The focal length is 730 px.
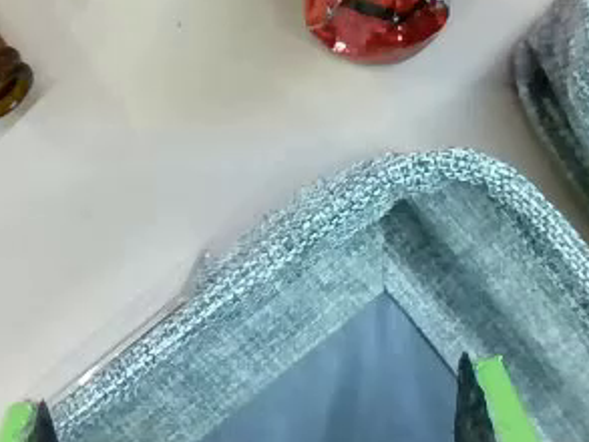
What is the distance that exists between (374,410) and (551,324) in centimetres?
7.7

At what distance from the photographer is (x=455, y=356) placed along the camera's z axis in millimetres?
233

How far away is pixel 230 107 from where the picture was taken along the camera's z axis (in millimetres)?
255

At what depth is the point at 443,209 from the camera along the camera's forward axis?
0.619 feet

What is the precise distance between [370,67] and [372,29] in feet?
0.076

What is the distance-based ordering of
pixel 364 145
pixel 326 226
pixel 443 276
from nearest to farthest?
pixel 326 226 → pixel 443 276 → pixel 364 145

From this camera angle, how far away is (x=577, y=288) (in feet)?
0.549

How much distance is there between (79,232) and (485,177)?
152 millimetres

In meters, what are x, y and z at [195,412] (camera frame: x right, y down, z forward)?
(-0.032, 0.065, 0.238)

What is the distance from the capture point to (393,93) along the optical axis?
0.826 ft

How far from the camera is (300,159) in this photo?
252 millimetres

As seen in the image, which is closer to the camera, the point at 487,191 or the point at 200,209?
the point at 487,191

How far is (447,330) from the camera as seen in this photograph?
9.18 inches

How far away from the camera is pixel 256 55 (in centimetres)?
25.6

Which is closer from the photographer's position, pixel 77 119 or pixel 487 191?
pixel 487 191

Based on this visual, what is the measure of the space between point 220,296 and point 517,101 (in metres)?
0.140

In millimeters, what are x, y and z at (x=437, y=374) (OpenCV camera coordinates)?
(48, 51, 237)

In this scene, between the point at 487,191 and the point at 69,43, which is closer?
the point at 487,191

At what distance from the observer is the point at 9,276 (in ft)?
0.841

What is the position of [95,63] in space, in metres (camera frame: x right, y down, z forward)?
(-0.074, -0.059, 0.260)

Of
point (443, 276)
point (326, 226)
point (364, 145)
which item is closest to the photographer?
point (326, 226)

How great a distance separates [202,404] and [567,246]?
0.133m

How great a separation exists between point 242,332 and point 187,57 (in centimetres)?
10.1
